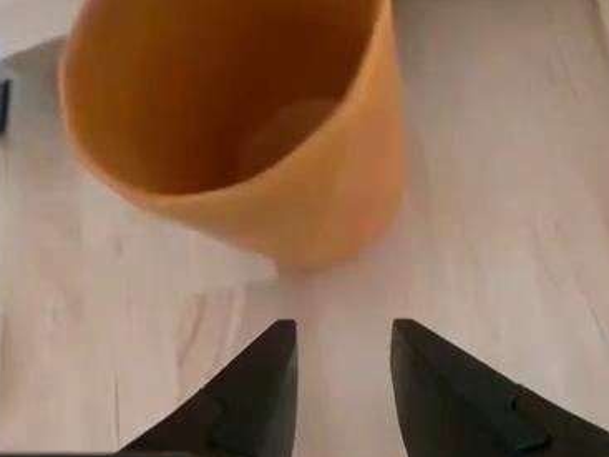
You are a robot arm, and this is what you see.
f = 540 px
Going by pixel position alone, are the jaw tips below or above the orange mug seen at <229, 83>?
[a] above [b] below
[b]

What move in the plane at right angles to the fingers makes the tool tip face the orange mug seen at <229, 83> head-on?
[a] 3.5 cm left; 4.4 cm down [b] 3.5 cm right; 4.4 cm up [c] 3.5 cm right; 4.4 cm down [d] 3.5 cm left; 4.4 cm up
[d]

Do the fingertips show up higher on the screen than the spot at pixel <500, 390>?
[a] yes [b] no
[a]

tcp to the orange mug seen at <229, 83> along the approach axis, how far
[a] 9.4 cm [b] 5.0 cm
[a]

